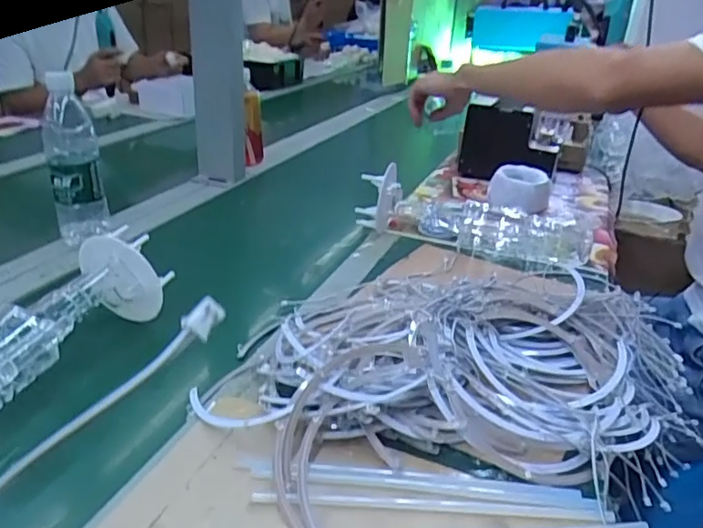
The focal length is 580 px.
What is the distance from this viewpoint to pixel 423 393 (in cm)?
50.3

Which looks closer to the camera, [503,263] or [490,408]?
[490,408]

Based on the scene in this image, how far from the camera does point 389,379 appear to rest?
0.489 metres

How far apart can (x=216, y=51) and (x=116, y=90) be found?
0.831 metres

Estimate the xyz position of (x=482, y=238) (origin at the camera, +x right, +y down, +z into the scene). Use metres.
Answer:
(0.190, -0.038, 0.845)

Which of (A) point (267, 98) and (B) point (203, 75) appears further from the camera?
(A) point (267, 98)

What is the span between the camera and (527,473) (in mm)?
458

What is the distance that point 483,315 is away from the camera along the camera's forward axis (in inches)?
23.09

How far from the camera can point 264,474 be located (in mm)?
450

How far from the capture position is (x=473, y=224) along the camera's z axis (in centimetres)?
82.1

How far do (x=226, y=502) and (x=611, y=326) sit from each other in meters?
0.434

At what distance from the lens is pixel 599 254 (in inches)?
33.86

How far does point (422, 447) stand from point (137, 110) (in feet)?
4.767

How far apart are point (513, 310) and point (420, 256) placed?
0.729 feet

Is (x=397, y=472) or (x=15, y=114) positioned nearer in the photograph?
(x=397, y=472)

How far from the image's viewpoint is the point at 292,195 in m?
1.545

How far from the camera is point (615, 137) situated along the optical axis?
4.559 ft

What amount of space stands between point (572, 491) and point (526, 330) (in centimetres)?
18.8

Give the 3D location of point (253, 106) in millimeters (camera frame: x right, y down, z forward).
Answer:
(-195, -312, 1157)

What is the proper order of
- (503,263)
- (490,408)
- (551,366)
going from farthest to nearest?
(503,263), (551,366), (490,408)

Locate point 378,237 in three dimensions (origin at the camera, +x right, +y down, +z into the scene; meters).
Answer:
(0.041, -0.041, 0.886)

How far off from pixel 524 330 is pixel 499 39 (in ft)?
7.704

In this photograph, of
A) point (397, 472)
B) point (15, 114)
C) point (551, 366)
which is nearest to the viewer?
point (397, 472)
